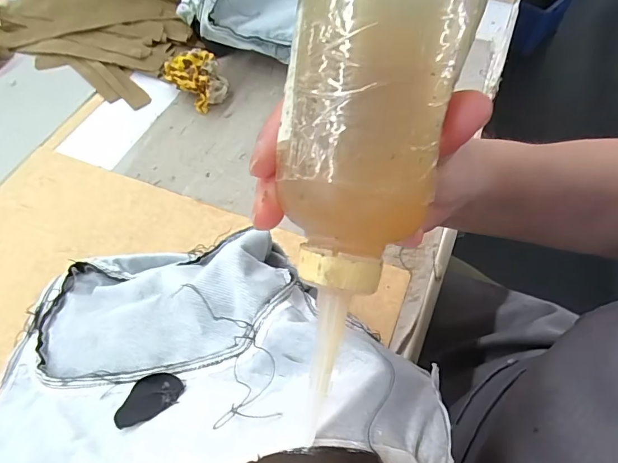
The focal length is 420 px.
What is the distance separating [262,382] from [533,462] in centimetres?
13.9

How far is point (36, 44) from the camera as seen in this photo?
59.3cm

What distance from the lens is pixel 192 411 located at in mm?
217

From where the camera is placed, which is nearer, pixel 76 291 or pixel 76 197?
pixel 76 291

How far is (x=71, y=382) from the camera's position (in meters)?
0.275

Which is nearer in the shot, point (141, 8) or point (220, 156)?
point (220, 156)

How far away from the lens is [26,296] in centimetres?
39.2

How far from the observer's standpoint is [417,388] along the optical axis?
0.625 feet

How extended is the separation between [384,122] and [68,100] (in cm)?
56.6

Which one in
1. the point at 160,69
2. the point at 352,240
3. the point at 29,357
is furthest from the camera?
the point at 160,69

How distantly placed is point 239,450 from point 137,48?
1.825ft

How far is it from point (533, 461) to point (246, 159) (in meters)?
0.385

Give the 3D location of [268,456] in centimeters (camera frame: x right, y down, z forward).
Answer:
(-1.6, 8.8, 16.4)

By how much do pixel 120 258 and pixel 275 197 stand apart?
258mm

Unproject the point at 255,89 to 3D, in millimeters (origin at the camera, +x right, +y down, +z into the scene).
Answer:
(-70, -185, 550)

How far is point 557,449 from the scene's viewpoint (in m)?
0.206

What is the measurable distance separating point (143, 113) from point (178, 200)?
0.157 metres

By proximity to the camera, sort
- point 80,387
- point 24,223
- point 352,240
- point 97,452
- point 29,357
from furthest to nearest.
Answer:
point 24,223
point 29,357
point 80,387
point 97,452
point 352,240

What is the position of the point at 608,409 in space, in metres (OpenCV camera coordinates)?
(0.147, 0.087, 0.207)

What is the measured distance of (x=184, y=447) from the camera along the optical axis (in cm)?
19.4

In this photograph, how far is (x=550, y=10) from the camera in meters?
1.901

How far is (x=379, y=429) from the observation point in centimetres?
17.0

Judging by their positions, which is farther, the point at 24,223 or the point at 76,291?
the point at 24,223
